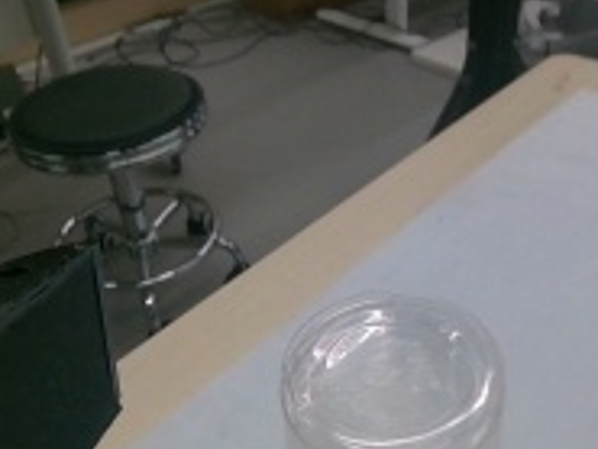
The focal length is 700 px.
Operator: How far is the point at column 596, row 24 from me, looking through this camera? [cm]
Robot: 192.2 cm
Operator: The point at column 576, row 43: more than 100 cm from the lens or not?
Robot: yes
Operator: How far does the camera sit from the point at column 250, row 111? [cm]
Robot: 208.3 cm
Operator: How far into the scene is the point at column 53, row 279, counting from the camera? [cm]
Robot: 8.2 cm
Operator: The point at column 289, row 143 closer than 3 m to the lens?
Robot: yes
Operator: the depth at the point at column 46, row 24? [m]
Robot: 1.784 m
